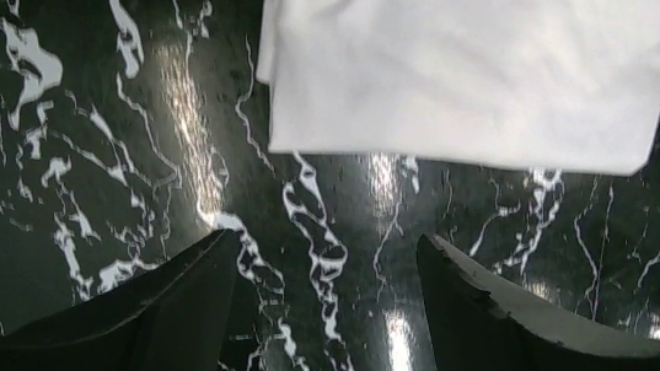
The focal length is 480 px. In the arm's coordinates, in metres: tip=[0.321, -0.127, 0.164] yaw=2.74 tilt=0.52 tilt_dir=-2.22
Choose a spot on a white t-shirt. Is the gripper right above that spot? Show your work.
White t-shirt: at (478, 17)
Where the gripper would land: (297, 133)
Offset right in the image ≈ 0.096 m
Offset up in the image ≈ 0.063 m
Image right, in the arm's axes = (cos(yaw), sin(yaw)) = (cos(2.74), sin(2.74)) = (-0.920, 0.391)
Image up, in the arm's axes = (-sin(yaw), cos(yaw)) = (-0.391, -0.920)
Move = offset right × image right + offset up × image up = 0.096 × (-0.920, 0.391) + 0.063 × (-0.391, -0.920) = (-0.113, -0.020) m
Goal = tip + move = (0.321, -0.127) + (-0.113, -0.020) = (0.208, -0.147) m
Distance to move = √((-0.113)² + (-0.020)²) = 0.115 m
Lined up (within 0.02 m)? 0.115 ≥ 0.02, so no
